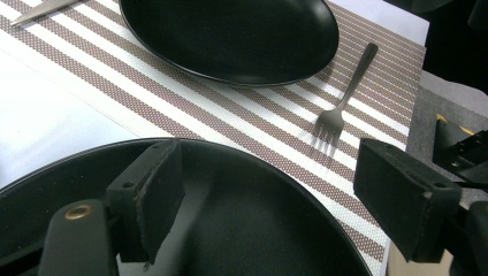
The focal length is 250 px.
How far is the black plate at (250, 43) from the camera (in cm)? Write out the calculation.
Actual size ≈ 17.9 cm
Edges: (142, 43), (337, 43)
Size in the image = 337 - 142 = 195 px
Depth = focal length · actual size / size in the image = 250 · 17.9 / 195 = 22.9 cm
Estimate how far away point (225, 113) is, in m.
0.206
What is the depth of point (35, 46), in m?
0.202
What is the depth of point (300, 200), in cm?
14.3
